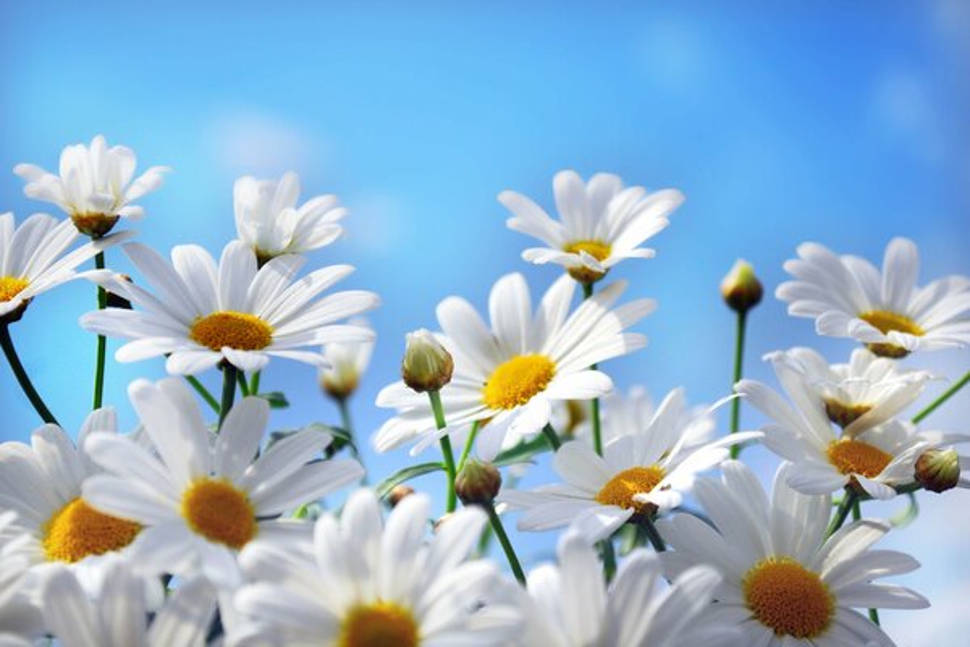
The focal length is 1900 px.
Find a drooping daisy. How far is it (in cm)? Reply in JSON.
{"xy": [227, 309], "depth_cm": 36.0}
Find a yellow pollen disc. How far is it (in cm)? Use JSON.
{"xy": [84, 532], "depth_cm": 32.1}
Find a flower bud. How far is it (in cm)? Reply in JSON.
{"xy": [425, 363], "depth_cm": 36.1}
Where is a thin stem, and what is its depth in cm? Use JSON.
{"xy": [445, 450], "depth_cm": 37.0}
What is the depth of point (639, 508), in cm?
34.3
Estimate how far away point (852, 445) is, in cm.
37.6
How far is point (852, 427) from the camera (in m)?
0.381
